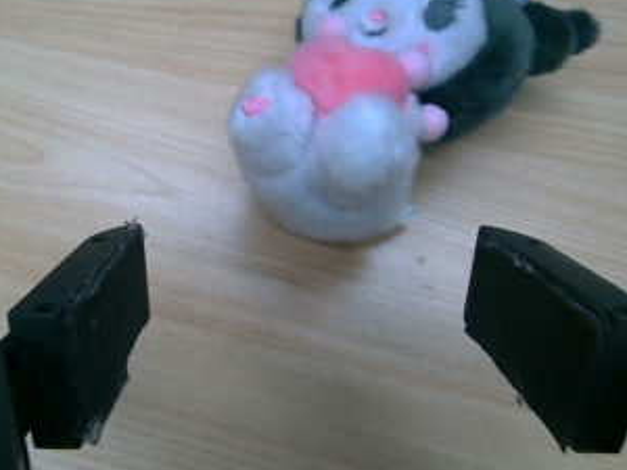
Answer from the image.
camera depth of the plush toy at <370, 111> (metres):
0.105
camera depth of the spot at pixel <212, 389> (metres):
0.127
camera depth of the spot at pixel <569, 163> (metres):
0.172
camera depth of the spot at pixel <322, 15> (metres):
0.136
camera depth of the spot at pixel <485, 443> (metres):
0.130
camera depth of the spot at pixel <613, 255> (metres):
0.159
